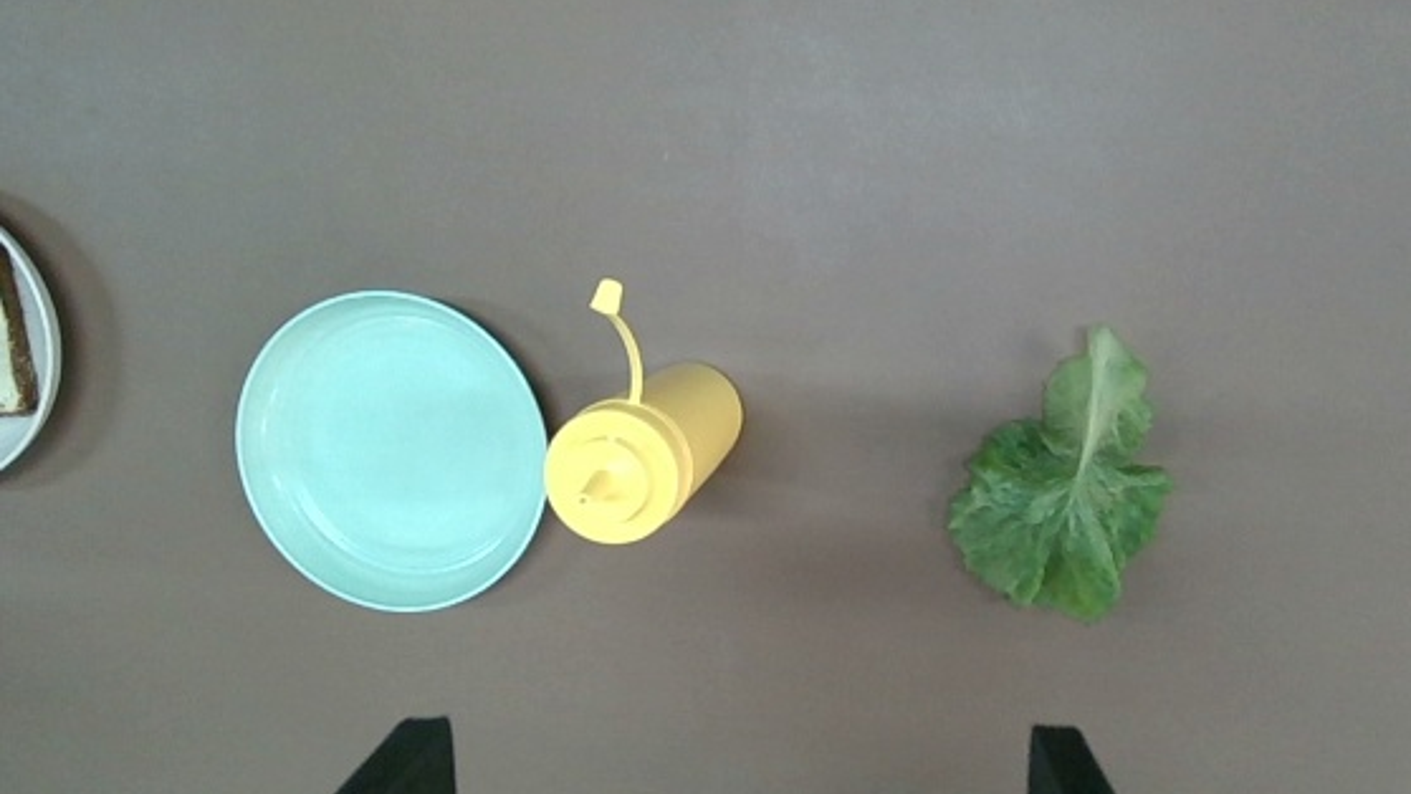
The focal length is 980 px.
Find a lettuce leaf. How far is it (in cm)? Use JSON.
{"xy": [1053, 509], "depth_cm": 56.1}
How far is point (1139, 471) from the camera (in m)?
0.56
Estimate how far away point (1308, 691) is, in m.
0.58
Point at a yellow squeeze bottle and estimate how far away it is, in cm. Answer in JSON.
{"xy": [625, 464], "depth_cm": 42.2}
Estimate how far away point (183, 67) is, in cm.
58.9
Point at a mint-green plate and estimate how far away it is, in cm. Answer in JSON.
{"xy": [390, 428], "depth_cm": 60.3}
